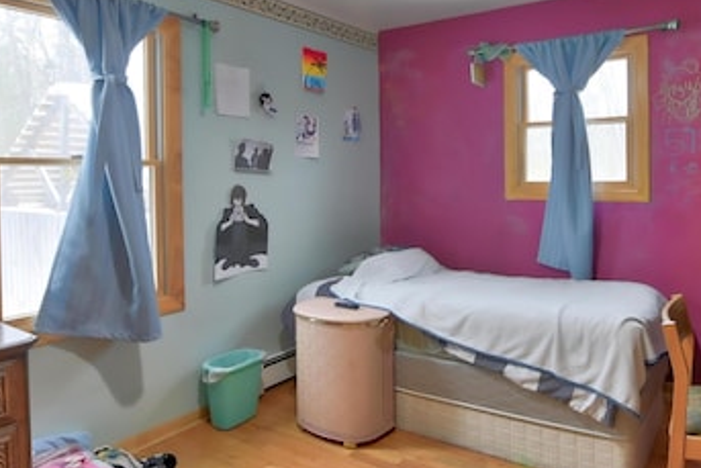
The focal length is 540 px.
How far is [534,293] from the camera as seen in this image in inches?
106

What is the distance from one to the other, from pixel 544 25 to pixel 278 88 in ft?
5.53

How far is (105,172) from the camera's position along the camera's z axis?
2.44 meters

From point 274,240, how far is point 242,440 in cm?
109

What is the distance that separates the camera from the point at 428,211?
12.6 feet

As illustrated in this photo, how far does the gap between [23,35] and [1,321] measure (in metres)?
1.15

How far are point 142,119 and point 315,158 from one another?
1116mm

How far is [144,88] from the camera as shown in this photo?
2.74 meters

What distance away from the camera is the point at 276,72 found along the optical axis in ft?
10.7

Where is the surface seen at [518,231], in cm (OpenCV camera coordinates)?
(111, -2, 342)

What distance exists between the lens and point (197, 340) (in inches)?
119

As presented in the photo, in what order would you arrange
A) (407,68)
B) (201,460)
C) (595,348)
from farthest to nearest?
(407,68)
(201,460)
(595,348)

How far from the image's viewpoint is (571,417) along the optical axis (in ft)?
7.58

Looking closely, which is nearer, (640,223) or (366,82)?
(640,223)

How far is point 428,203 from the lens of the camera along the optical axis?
3.84 meters

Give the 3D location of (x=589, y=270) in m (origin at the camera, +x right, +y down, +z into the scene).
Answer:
(1.40, 0.21, 3.00)

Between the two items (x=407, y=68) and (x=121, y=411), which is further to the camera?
(x=407, y=68)

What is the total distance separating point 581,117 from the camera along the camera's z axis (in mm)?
2956

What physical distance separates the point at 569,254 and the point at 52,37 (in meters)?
2.80

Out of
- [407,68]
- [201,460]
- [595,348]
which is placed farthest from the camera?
[407,68]

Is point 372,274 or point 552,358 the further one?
point 372,274

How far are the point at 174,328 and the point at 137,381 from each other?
0.28m

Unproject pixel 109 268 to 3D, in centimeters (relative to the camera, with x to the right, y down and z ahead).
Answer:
(-98, 13, 246)
